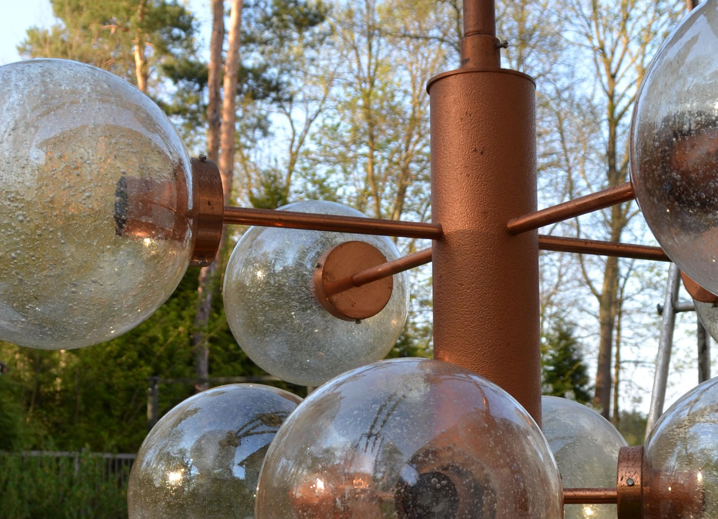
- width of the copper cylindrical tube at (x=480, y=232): 70 millimetres
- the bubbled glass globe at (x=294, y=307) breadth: 166 millimetres
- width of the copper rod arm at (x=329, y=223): 11 millimetres
